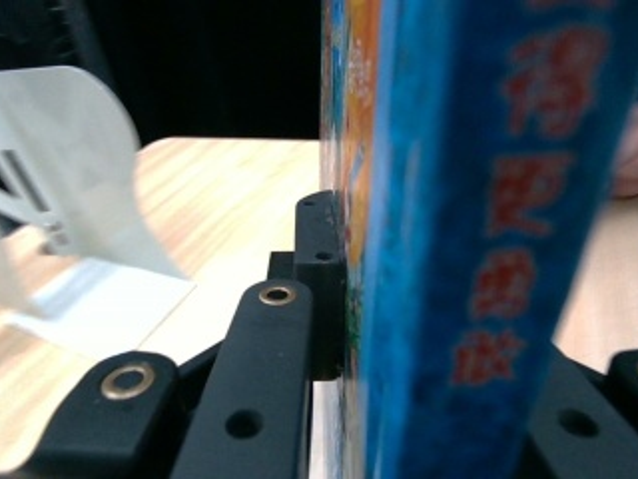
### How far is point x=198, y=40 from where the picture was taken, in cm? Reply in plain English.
The depth of point x=198, y=40 is 118.2 cm.

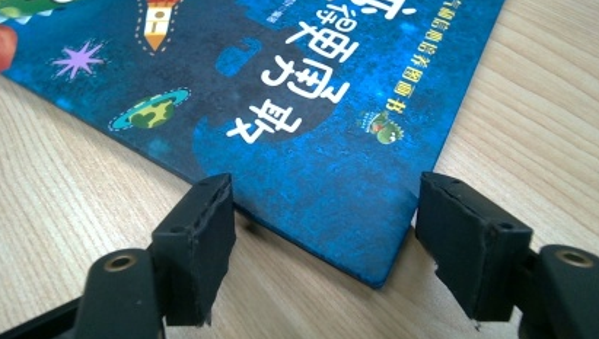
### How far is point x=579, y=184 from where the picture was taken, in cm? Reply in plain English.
The depth of point x=579, y=184 is 11.6 cm.

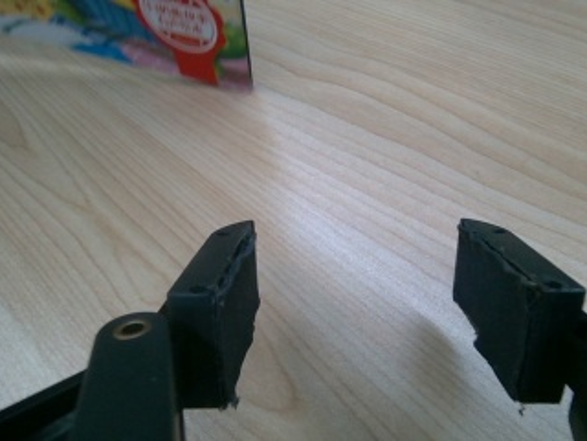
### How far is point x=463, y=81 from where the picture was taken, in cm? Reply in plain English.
The depth of point x=463, y=81 is 17.6 cm.

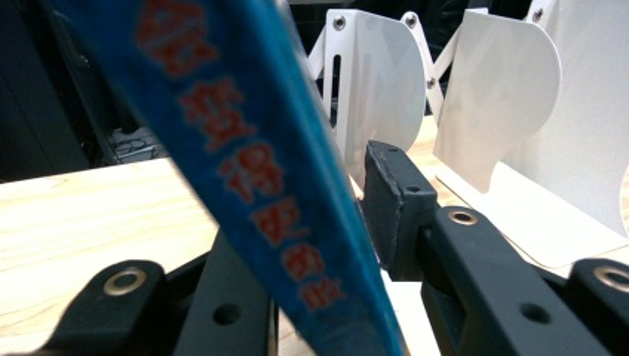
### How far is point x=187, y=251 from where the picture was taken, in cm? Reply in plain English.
The depth of point x=187, y=251 is 24.2 cm.

